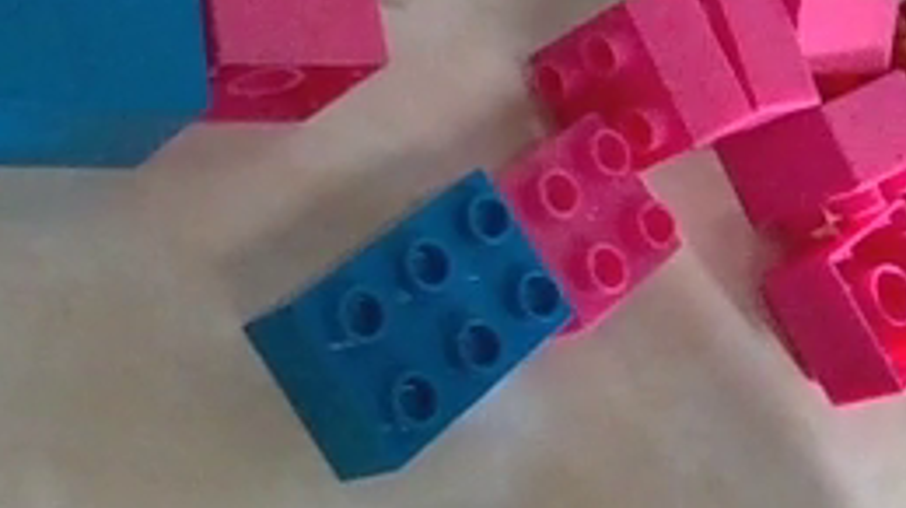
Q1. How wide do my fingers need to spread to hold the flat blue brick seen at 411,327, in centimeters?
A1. 3.2 centimeters.

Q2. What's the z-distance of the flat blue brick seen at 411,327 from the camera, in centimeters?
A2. 22.8 centimeters.

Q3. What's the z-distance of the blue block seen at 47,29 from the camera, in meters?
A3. 0.201 meters.

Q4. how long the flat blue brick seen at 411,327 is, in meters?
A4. 0.051 meters.

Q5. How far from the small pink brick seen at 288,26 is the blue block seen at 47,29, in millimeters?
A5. 40 millimeters.

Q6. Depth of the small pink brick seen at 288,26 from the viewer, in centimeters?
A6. 22.3 centimeters.

